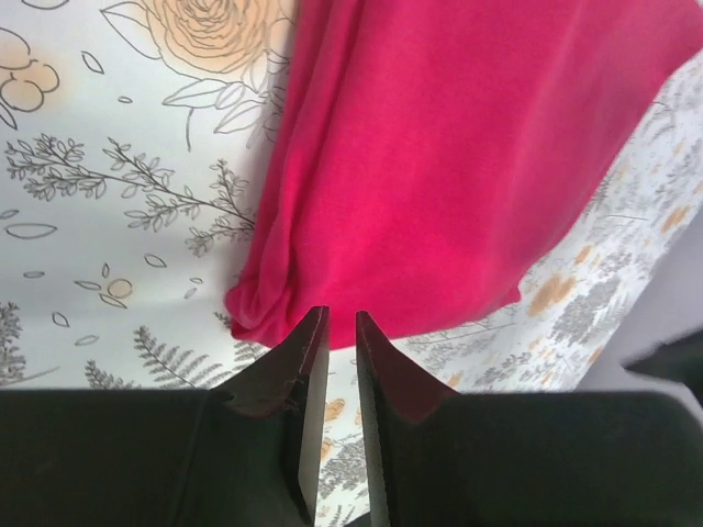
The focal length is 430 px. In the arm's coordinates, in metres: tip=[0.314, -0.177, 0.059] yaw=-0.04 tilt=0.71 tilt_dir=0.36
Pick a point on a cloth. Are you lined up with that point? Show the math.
Cloth: at (453, 134)
Spot straight below the gripper: (313, 297)
Gap right in the image ≈ 0.060 m
Gap up in the image ≈ 0.050 m
Image right, in the arm's axes = (cos(yaw), sin(yaw)) = (cos(-0.04), sin(-0.04)) = (0.999, -0.040)
Image up, in the arm's axes = (-sin(yaw), cos(yaw)) = (0.040, 0.999)
Move = gap right × image right + gap up × image up = 0.060 × (0.999, -0.040) + 0.050 × (0.040, 0.999) = (0.062, 0.048) m
Goal = tip + move = (0.314, -0.177) + (0.062, 0.048) = (0.376, -0.129) m
Distance to move = √(0.062² + 0.048²) = 0.078 m
Lined up (within 0.02 m)? 0.078 ≥ 0.02, so no
